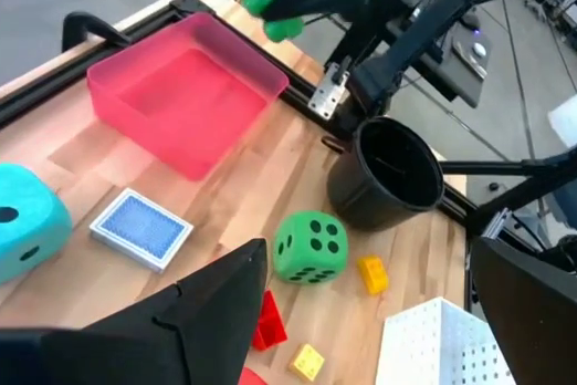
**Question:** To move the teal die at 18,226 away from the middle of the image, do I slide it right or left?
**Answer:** Left

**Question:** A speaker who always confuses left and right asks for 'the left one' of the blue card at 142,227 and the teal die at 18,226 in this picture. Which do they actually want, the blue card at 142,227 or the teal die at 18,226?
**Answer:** The blue card

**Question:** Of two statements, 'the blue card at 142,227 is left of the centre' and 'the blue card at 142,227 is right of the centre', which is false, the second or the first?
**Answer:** The second

